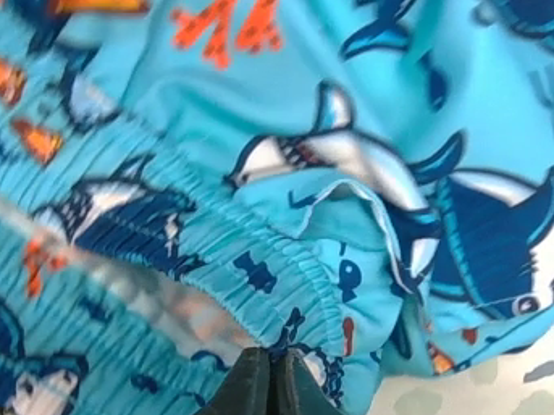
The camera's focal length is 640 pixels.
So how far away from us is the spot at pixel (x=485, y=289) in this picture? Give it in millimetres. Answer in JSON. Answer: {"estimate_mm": 204}
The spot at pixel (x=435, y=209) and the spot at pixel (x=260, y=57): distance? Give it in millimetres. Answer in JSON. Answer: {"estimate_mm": 68}
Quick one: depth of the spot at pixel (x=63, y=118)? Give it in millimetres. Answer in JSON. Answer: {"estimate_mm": 172}
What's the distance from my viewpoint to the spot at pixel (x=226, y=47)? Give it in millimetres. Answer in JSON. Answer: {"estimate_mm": 183}
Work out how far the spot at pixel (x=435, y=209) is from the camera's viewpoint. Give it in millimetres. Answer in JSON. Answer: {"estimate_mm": 193}
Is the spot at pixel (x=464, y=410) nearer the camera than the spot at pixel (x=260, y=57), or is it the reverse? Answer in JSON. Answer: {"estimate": "spot at pixel (x=260, y=57)"}
